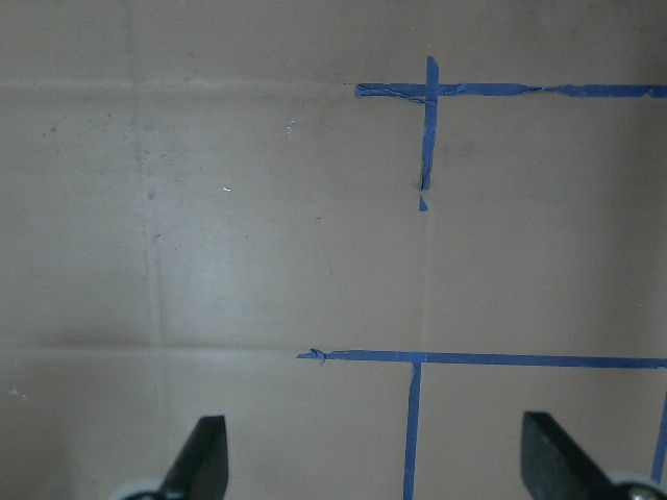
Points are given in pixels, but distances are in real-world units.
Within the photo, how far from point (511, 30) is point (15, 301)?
0.51m

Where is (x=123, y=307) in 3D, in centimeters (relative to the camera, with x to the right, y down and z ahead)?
(-20.0, 5.5, 45.8)

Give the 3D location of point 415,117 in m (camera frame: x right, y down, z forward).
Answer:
(0.067, -0.112, 0.409)

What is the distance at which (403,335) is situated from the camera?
0.45 metres

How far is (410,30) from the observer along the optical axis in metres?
0.40

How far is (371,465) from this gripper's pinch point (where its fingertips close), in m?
0.36

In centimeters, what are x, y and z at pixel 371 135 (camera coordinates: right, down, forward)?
(3.1, -9.8, 41.4)

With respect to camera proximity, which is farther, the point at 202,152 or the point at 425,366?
the point at 425,366

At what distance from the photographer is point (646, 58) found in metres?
0.39

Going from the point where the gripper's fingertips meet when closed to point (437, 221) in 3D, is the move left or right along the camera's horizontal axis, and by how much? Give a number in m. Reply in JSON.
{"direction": "right", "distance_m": 0.078}

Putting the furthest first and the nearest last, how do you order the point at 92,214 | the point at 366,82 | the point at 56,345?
the point at 56,345 > the point at 92,214 > the point at 366,82

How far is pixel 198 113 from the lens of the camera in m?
0.42

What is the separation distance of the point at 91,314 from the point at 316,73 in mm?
306

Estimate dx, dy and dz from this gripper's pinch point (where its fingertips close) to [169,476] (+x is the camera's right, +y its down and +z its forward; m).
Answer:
(-0.051, -0.005, -0.047)

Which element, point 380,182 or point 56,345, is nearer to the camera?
point 380,182

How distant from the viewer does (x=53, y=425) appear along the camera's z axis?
0.49 m

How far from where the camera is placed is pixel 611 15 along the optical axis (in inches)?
15.19

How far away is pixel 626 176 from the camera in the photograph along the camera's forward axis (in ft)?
1.35

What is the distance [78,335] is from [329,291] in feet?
0.81

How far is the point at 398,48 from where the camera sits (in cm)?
39.8

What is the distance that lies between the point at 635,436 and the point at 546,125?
0.31m

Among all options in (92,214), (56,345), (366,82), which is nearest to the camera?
(366,82)

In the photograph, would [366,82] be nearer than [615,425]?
Yes

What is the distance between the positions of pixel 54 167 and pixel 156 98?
11.4cm

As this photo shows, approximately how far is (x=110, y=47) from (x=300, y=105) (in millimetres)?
167

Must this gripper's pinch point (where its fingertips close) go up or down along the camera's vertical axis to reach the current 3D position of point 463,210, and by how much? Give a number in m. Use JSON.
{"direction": "up", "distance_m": 0.092}

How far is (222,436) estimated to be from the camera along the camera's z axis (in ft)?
0.46
